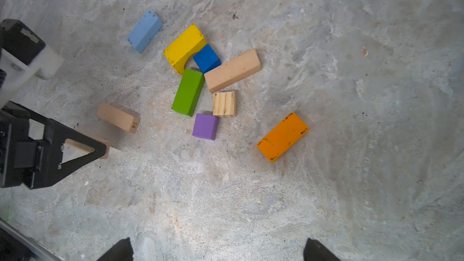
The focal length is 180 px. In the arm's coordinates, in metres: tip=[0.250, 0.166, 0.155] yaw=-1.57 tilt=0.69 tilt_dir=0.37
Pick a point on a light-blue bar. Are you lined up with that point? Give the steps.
Light-blue bar: at (144, 30)
Spot straight below the gripper: (246, 209)
Gap right in the picture ≈ -0.152 m
Gap up in the picture ≈ 0.260 m
Picture right, in the arm's axes = (cos(yaw), sin(yaw)) = (cos(-1.57), sin(-1.57)) = (0.001, -1.000)
Picture up, in the arm's axes = (-sin(yaw), cos(yaw)) = (1.000, 0.001)
Move = gap right · picture right + gap up · picture up = -0.152 · (0.001, -1.000) + 0.260 · (1.000, 0.001) = (0.260, 0.152) m
New position = tip + move = (0.250, 0.166) + (0.260, 0.152) = (0.510, 0.318) m
Distance to move = √(0.260² + 0.152²) = 0.301 m
Lined up (within 0.02 m)? 0.301 ≥ 0.02, so no
